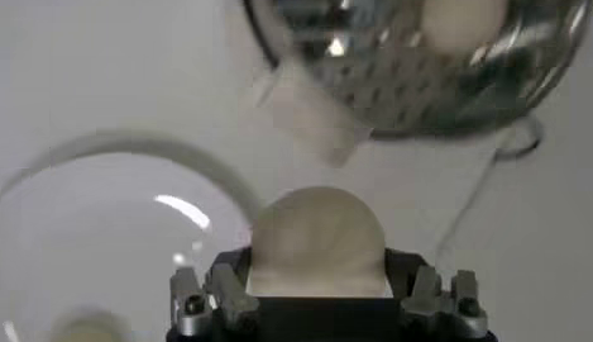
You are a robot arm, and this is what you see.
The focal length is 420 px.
- How far away from the viewer does the spot at pixel column 133, row 60 sit? No need to be exact.
- About 45 centimetres.
- Which has the lower depth value, the spot at pixel column 472, row 10 or the spot at pixel column 167, row 169?
- The spot at pixel column 472, row 10.
- What's the depth of the spot at pixel column 500, row 104 in this frame? No need to be exact.
- About 34 centimetres.
- How much distance lies between the spot at pixel column 133, row 60 and the spot at pixel column 583, row 13, point to point? No need to be exact.
- About 43 centimetres.
- Tell me the distance from the camera to the spot at pixel column 411, row 55. No need to be exact.
- About 37 centimetres.
